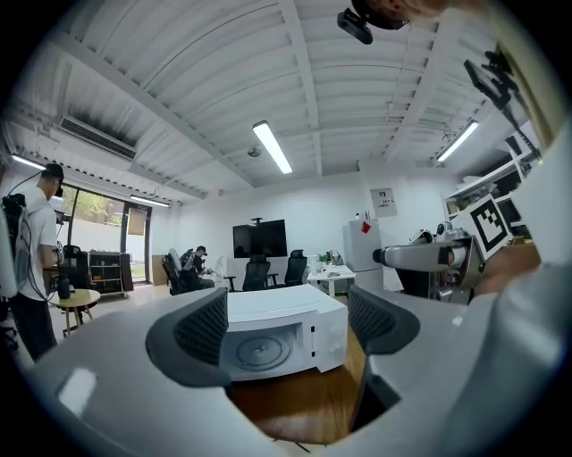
**Question:** How far into the scene is the surface at [185, 320], counting from the camera? [cm]
**Answer:** 4.0 cm

**Question:** What is the distance between the camera and the surface at [202, 336]? [cm]
**Answer:** 4.9 cm

**Question:** What's the distance between the surface at [202, 336] and the surface at [185, 320]? [cm]
**Answer:** 1.8 cm

